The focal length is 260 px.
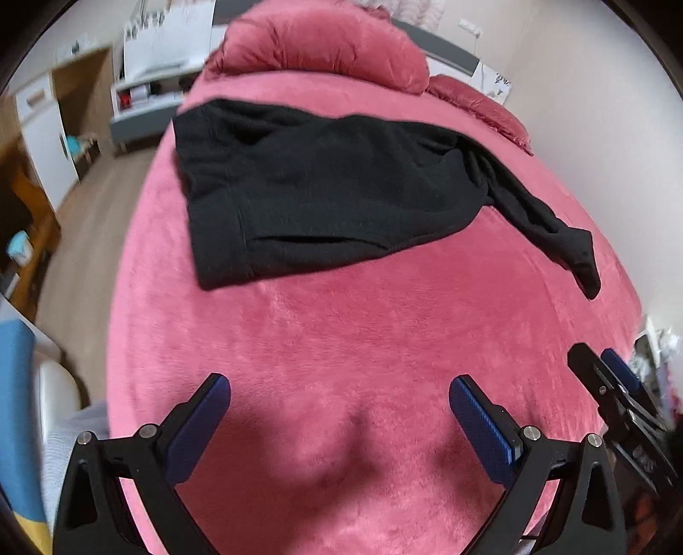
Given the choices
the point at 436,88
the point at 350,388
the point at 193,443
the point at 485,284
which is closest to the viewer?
the point at 193,443

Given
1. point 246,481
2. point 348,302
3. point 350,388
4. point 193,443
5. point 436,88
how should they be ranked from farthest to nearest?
1. point 436,88
2. point 348,302
3. point 350,388
4. point 246,481
5. point 193,443

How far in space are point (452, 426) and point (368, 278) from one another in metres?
0.148

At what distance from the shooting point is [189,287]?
19.3 cm

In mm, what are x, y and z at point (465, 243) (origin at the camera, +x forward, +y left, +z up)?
(297, -159, 66)

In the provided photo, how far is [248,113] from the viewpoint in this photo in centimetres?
28.4

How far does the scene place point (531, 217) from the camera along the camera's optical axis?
1.240 feet

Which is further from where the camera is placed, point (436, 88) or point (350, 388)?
point (436, 88)

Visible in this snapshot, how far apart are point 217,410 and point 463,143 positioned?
0.519m

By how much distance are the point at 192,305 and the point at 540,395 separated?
351mm

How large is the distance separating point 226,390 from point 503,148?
1.105m

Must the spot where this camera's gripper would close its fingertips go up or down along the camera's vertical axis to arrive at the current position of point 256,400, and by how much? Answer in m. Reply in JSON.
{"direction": "down", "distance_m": 0.035}

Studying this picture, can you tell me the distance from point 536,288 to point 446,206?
0.579 feet

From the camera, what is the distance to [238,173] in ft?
0.759

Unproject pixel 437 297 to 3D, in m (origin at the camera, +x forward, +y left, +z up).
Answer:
(0.241, -0.095, -0.001)

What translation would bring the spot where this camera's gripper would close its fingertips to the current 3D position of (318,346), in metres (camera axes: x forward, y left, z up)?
(0.062, 0.015, -0.002)

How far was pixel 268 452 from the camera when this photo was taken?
144mm

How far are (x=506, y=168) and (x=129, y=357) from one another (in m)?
0.613

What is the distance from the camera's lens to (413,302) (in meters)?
0.231

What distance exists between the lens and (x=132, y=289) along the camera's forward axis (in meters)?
0.178

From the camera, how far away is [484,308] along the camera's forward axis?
0.816ft

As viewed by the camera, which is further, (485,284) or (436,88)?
(436,88)

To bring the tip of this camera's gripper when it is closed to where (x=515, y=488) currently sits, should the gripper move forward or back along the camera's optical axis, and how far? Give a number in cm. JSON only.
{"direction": "back", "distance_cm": 8.9}

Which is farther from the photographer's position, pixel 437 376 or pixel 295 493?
pixel 437 376

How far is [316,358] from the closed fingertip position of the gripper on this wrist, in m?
0.059

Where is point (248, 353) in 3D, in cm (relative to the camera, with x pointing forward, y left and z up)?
(17.7, 6.5, -4.0)

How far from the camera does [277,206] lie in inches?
8.73
